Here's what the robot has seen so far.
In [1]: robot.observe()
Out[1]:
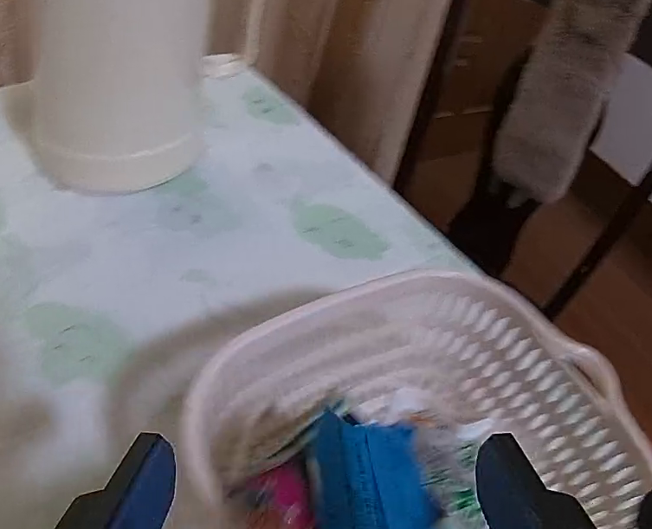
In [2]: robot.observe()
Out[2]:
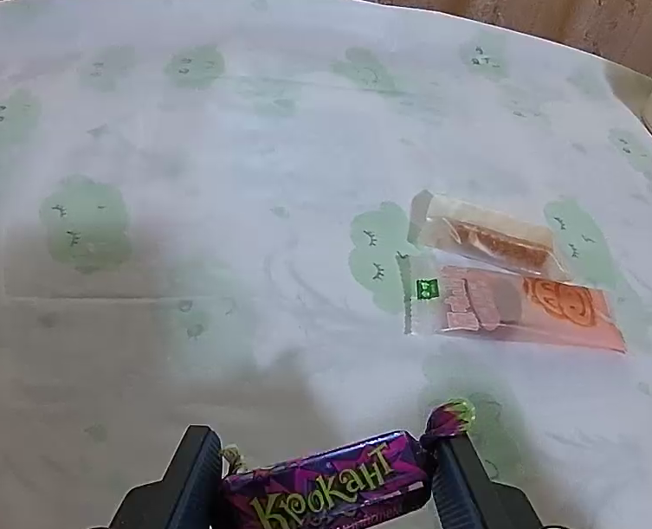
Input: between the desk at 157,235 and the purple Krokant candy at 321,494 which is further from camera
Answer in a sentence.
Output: Out of the desk at 157,235 and the purple Krokant candy at 321,494, the one further from the camera is the desk.
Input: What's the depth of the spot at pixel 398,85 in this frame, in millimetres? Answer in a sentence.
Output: Seen from the camera, the spot at pixel 398,85 lies at a depth of 373 mm.
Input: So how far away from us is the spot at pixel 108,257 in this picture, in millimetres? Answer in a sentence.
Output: The scene depth at the spot at pixel 108,257 is 232 mm.
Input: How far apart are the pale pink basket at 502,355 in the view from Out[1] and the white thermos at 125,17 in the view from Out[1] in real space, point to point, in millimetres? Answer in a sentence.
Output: A string stretched from the pale pink basket at 502,355 in the view from Out[1] to the white thermos at 125,17 in the view from Out[1] would measure 267 mm.
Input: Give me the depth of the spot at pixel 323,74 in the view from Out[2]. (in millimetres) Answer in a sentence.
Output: As far as I can tell, the spot at pixel 323,74 in the view from Out[2] is 367 mm from the camera.
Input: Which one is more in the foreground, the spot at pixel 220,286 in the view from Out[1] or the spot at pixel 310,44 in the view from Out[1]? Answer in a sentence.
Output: Of the spot at pixel 220,286 in the view from Out[1] and the spot at pixel 310,44 in the view from Out[1], the camera is closer to the spot at pixel 220,286 in the view from Out[1].
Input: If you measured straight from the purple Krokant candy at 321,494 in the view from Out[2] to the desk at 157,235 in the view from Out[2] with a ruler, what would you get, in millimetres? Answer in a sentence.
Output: The segment joining the purple Krokant candy at 321,494 in the view from Out[2] and the desk at 157,235 in the view from Out[2] has a length of 172 mm.
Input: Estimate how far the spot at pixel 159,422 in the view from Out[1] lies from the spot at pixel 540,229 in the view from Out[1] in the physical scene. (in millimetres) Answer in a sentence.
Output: Measured in 3D, the distance from the spot at pixel 540,229 in the view from Out[1] to the spot at pixel 159,422 in the view from Out[1] is 1807 mm.
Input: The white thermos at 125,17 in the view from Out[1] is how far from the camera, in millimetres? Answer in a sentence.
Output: The distance between the lens and the white thermos at 125,17 in the view from Out[1] is 261 mm.
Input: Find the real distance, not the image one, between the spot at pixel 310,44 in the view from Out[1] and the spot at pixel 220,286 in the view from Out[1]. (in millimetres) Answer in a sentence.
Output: The distance from the spot at pixel 310,44 in the view from Out[1] to the spot at pixel 220,286 in the view from Out[1] is 954 mm.
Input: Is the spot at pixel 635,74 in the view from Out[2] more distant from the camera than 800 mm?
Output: no
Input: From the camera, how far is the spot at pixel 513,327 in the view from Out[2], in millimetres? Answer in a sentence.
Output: The scene depth at the spot at pixel 513,327 in the view from Out[2] is 229 mm.
